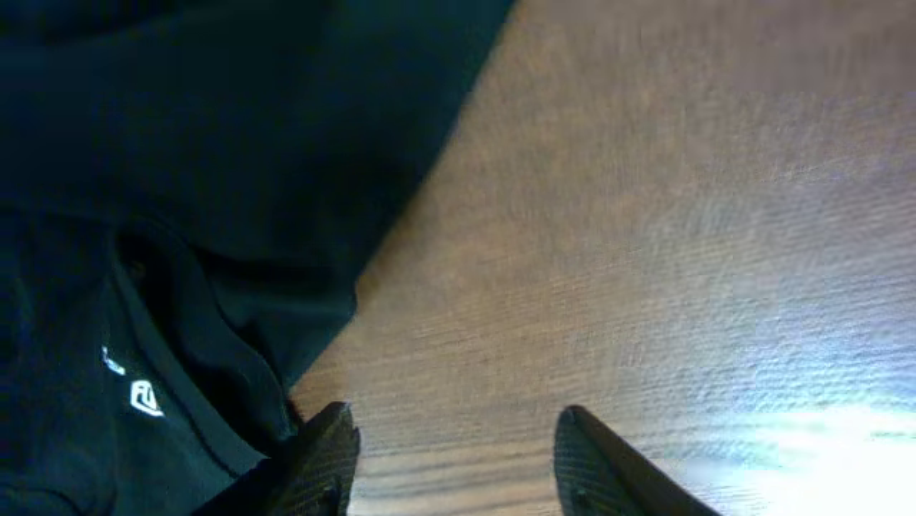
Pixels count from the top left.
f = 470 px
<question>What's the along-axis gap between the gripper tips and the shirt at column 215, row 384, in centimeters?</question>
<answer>7.6</answer>
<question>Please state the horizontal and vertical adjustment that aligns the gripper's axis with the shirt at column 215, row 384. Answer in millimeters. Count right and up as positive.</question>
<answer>(-97, -54)</answer>
